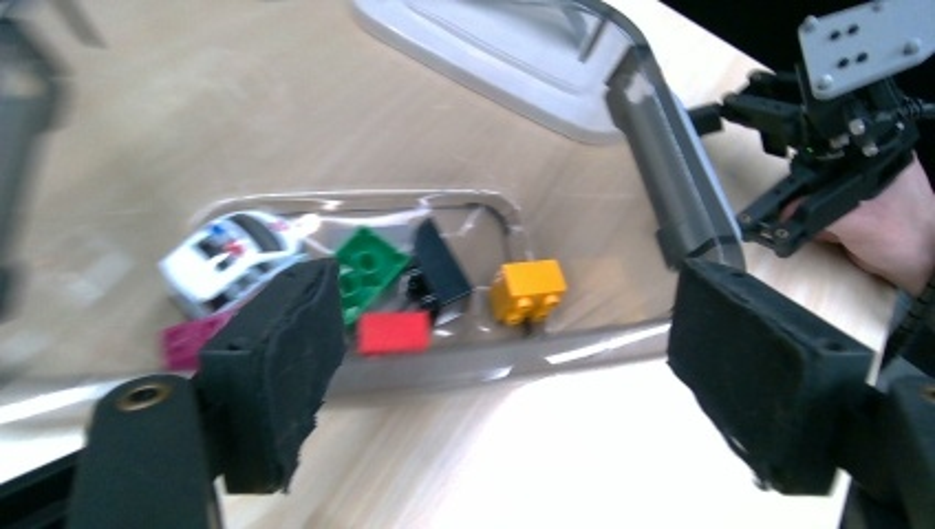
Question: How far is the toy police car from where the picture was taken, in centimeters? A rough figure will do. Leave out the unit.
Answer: 22

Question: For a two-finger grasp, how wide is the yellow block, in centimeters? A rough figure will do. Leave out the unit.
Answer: 4

